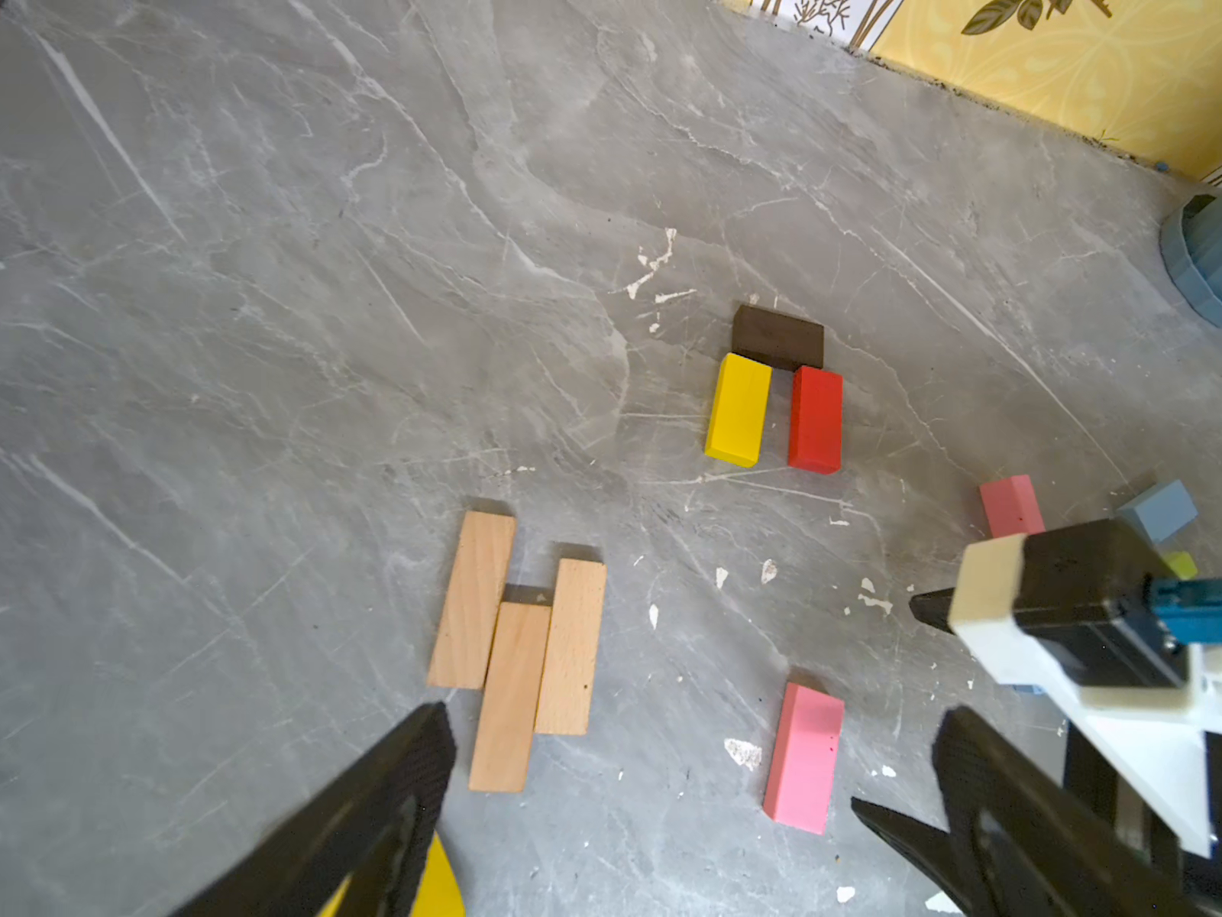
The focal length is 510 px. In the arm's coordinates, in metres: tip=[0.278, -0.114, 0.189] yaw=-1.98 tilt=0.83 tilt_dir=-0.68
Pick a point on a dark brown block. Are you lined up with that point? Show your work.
Dark brown block: at (777, 338)
Spot straight below the gripper: (588, 665)
Error right in the picture ≈ 0.109 m
Error up in the picture ≈ 0.181 m
Picture right, in the arm's axes = (cos(yaw), sin(yaw)) = (cos(-1.98), sin(-1.98)) = (-0.398, -0.917)
Picture up, in the arm's axes = (-sin(yaw), cos(yaw)) = (0.917, -0.398)
Move = error right · picture right + error up · picture up = 0.109 · (-0.398, -0.917) + 0.181 · (0.917, -0.398) = (0.123, -0.172) m
New position = tip + move = (0.278, -0.114) + (0.123, -0.172) = (0.401, -0.286) m
Length of the move = √(0.123² + (-0.172)²) = 0.211 m
Lined up (within 0.02 m)? 0.211 ≥ 0.02, so no
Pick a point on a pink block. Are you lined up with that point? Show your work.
Pink block: at (806, 758)
Spot straight below the gripper: (588, 665)
Error right in the picture ≈ 0.113 m
Error up in the picture ≈ -0.044 m
Picture right, in the arm's axes = (cos(yaw), sin(yaw)) = (cos(-1.98), sin(-1.98)) = (-0.398, -0.917)
Picture up, in the arm's axes = (-sin(yaw), cos(yaw)) = (0.917, -0.398)
Move = error right · picture right + error up · picture up = 0.113 · (-0.398, -0.917) + (-0.044) · (0.917, -0.398) = (-0.085, -0.086) m
New position = tip + move = (0.278, -0.114) + (-0.085, -0.086) = (0.193, -0.200) m
Length of the move = √((-0.085)² + (-0.086)²) = 0.121 m
Lined up (within 0.02 m)? 0.121 ≥ 0.02, so no
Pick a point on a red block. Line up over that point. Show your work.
Red block: at (813, 419)
Spot straight below the gripper: (588, 665)
Error right in the picture ≈ 0.132 m
Error up in the picture ≈ 0.131 m
Picture right, in the arm's axes = (cos(yaw), sin(yaw)) = (cos(-1.98), sin(-1.98)) = (-0.398, -0.917)
Picture up, in the arm's axes = (-sin(yaw), cos(yaw)) = (0.917, -0.398)
Move = error right · picture right + error up · picture up = 0.132 · (-0.398, -0.917) + 0.131 · (0.917, -0.398) = (0.068, -0.173) m
New position = tip + move = (0.278, -0.114) + (0.068, -0.173) = (0.346, -0.287) m
Length of the move = √(0.068² + (-0.173)²) = 0.186 m
Lined up before moving (within 0.02 m)? 0.186 ≥ 0.02, so no
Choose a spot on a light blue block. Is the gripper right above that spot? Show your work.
Light blue block: at (1157, 507)
Spot straight below the gripper: (588, 665)
Error right in the picture ≈ 0.410 m
Error up in the picture ≈ 0.093 m
Picture right, in the arm's axes = (cos(yaw), sin(yaw)) = (cos(-1.98), sin(-1.98)) = (-0.398, -0.917)
Picture up, in the arm's axes = (-sin(yaw), cos(yaw)) = (0.917, -0.398)
Move = error right · picture right + error up · picture up = 0.410 · (-0.398, -0.917) + 0.093 · (0.917, -0.398) = (-0.078, -0.413) m
New position = tip + move = (0.278, -0.114) + (-0.078, -0.413) = (0.200, -0.527) m
Length of the move = √((-0.078)² + (-0.413)²) = 0.420 m
Lined up (within 0.02 m)? 0.420 ≥ 0.02, so no
